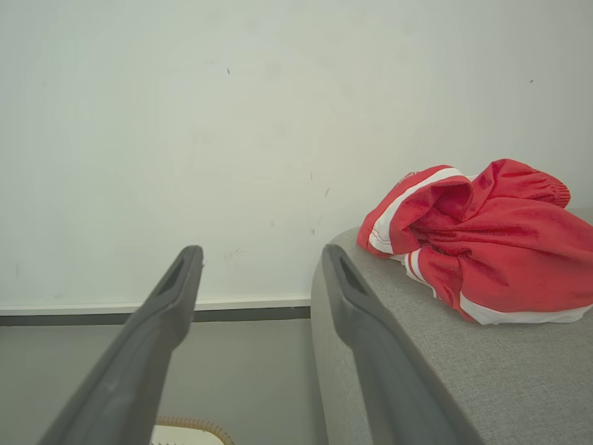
How far does the camera sit from the point at column 126, row 75?
=> 22.1 inches
i need the depth for the point at column 229, row 27
=> 21.4 inches
What distance is the point at column 396, row 121 from the camera at?
=> 24.2 inches
What's the straight distance from the point at column 396, row 121 over to the point at column 209, row 345?
=> 25.9 inches
distance camera the point at column 209, row 345
=> 28.4 inches
Give me the difference in range between the point at column 416, row 30 and the point at column 488, row 194, the first being farther.
=> 9.0 inches
Estimate the camera's range to the point at column 544, row 188.
=> 12.5 inches
If you stretched a string from the point at column 488, row 194 straight to the point at column 416, row 30, how long would it be?
=> 15.0 inches
